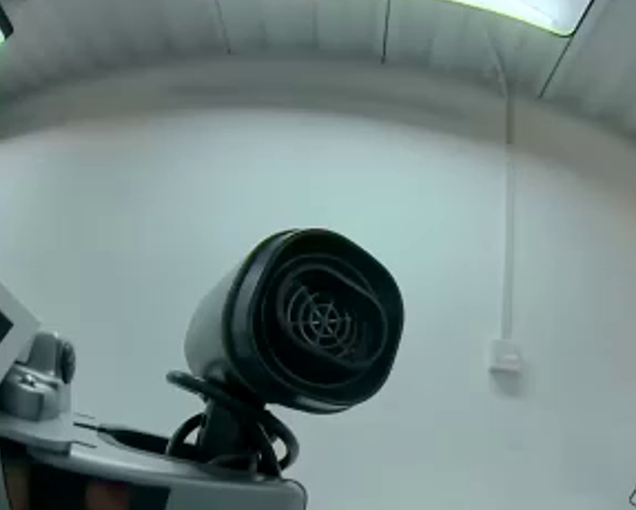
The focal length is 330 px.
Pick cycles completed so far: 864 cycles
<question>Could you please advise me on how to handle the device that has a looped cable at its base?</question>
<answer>Hold it by its rounded body and take care not to snag or pull the cable.</answer>
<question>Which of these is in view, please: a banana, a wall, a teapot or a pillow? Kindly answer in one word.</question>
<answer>Wall</answer>
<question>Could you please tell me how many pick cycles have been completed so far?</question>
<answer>So far, 864 cycles have been completed.</answer>
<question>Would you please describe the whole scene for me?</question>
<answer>The view looks up at a pale, plain wall and a panelled ceiling with a bright light at the top. In the foreground, a rounded device with a black front and a round, web-like grille sits on a grey mount with a looped black cable. On the right, a thin vertical conduit runs down the wall to a small white box.</answer>
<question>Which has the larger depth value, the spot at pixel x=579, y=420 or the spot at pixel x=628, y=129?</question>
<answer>the spot at pixel x=628, y=129</answer>
